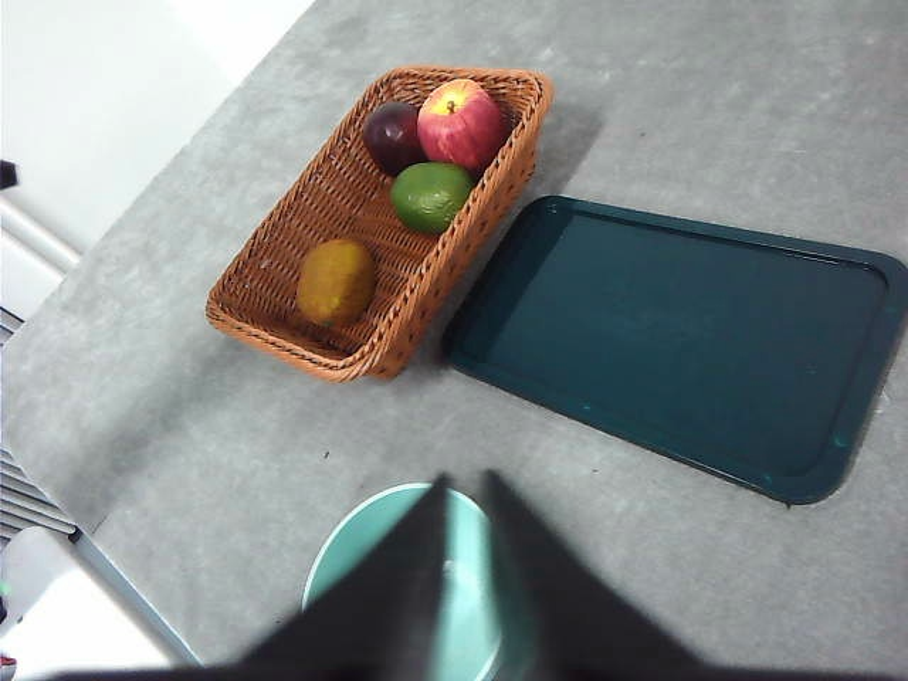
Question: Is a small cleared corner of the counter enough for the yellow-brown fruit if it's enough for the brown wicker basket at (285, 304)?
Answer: Yes

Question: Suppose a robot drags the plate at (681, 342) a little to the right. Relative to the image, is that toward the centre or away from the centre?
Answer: Away from the centre

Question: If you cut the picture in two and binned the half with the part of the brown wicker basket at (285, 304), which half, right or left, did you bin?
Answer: Left

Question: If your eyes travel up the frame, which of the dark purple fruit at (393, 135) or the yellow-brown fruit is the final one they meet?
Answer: The dark purple fruit

